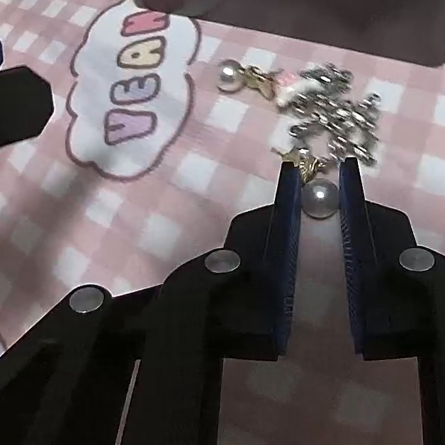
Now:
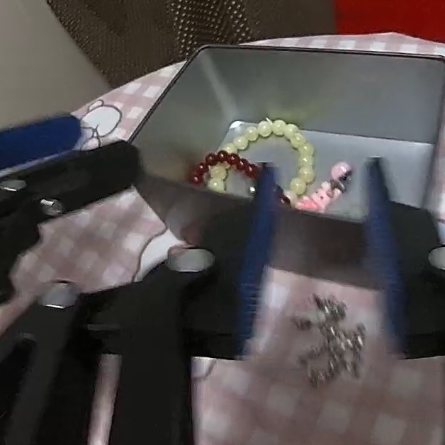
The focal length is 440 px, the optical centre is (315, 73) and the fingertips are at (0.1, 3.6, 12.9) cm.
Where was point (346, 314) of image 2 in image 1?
[353, 83]
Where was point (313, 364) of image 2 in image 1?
[306, 147]
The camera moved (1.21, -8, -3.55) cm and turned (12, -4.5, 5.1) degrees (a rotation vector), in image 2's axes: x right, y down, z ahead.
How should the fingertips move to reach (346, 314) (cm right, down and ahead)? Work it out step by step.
Match in image 1: (353, 83)
Lens distortion: too large to triangulate
Depth ≈ 18.5 cm
Right of the camera ≈ 1.5 cm
Down from the camera ≈ 11.4 cm
Offset = (right, down, depth) − fingertips = (1.5, 11.4, 18.5) − (0.1, 3.6, 12.9) = (1.4, 7.8, 5.6) cm
Would closing now pinch that exact spot? no
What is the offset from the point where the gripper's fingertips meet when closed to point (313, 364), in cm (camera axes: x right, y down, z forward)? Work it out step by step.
Match in image 1: (306, 147)
Lens distortion: too large to triangulate
Depth ≈ 16.7 cm
Right of the camera ≈ -0.1 cm
Down from the camera ≈ 13.1 cm
Offset = (right, down, depth) − fingertips = (-0.1, 13.1, 16.7) − (0.1, 3.6, 12.9) = (-0.2, 9.5, 3.8) cm
Would closing now pinch that exact spot? no
